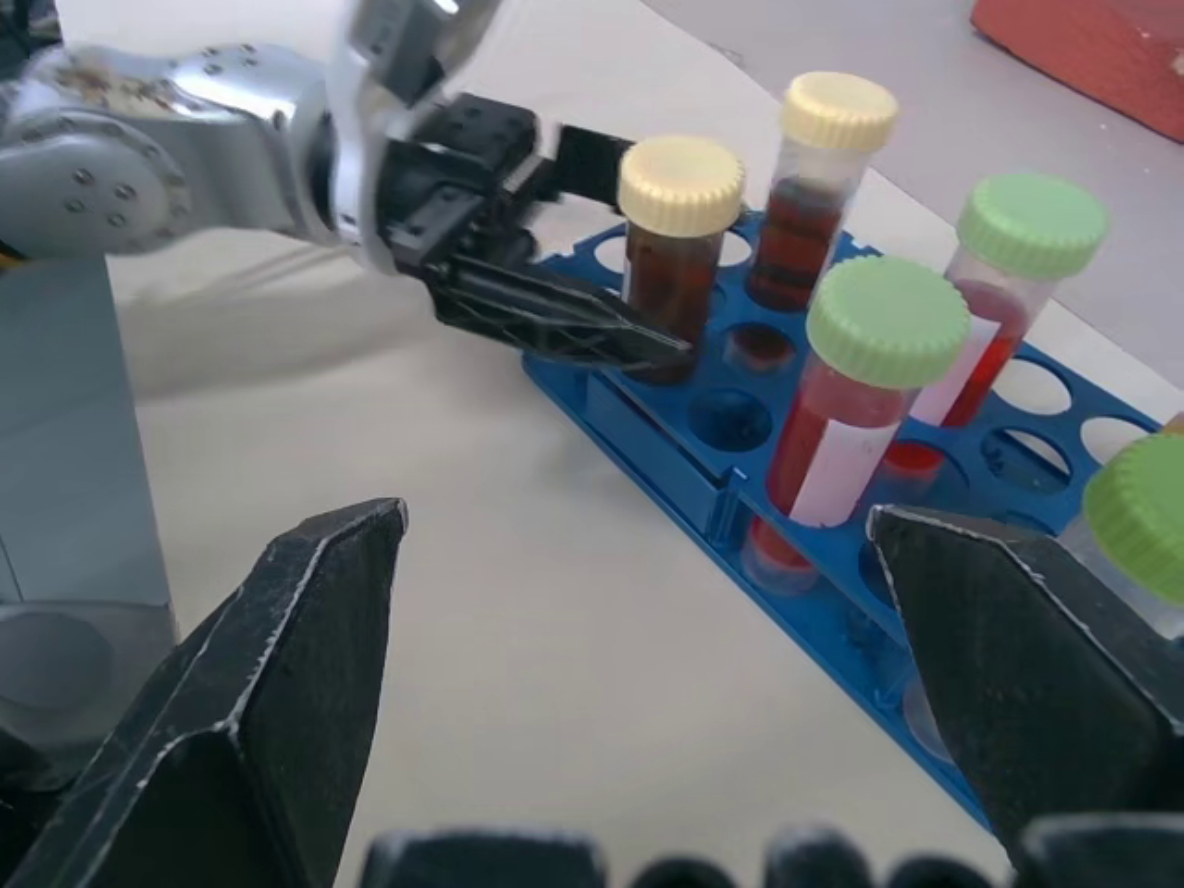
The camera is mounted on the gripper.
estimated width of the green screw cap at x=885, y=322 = 3.4cm
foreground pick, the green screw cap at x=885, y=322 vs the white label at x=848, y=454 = The green screw cap
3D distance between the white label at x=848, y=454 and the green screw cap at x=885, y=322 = 4.0cm
